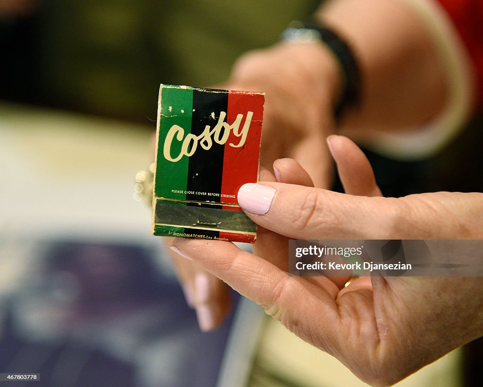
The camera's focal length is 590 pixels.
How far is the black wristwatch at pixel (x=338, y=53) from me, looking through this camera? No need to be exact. roughly 31 cm
